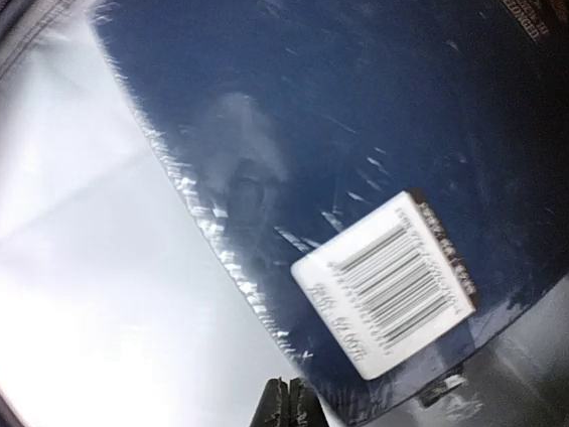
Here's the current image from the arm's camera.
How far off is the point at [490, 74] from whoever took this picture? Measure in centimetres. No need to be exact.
~8 centimetres.
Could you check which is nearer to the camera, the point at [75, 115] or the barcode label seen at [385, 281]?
The barcode label seen at [385, 281].
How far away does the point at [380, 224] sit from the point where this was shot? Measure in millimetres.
~79 millimetres.
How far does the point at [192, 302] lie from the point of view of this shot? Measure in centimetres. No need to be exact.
~12 centimetres.
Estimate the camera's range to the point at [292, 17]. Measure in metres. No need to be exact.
~0.08 metres.
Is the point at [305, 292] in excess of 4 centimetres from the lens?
Yep.
